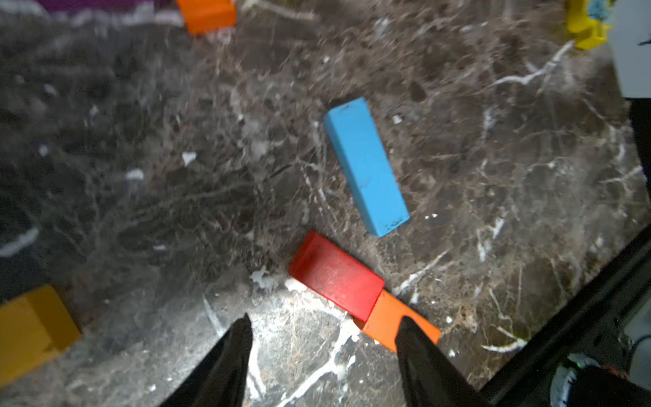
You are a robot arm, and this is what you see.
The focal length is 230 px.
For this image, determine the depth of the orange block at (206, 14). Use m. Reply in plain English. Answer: It's 0.127 metres away.
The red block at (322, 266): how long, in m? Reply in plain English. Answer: Roughly 0.062 metres.
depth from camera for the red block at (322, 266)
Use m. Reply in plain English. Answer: Estimated at 0.144 metres.
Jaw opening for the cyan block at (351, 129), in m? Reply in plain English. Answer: Somewhere near 0.031 metres.
